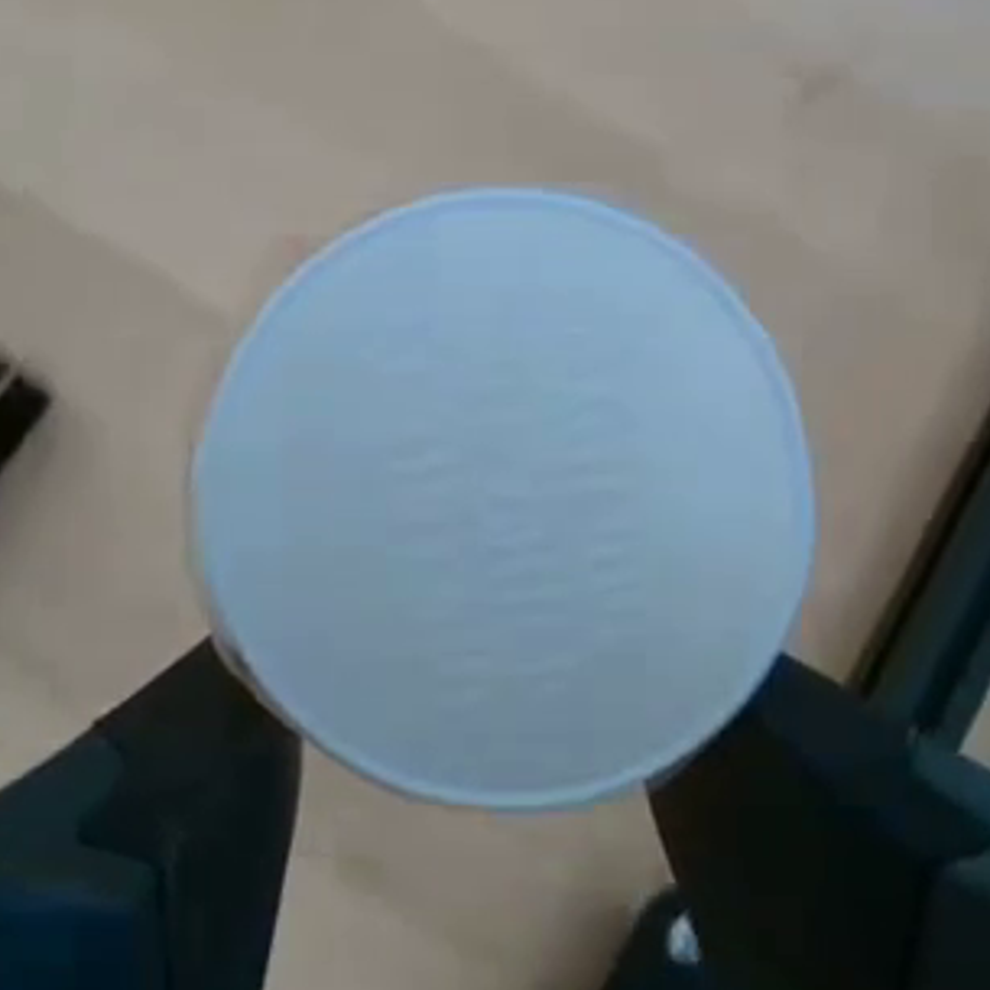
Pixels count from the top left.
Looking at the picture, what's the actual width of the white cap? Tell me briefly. My estimate is 4.4 centimetres.
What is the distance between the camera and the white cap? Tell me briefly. 7.5 centimetres from the camera.
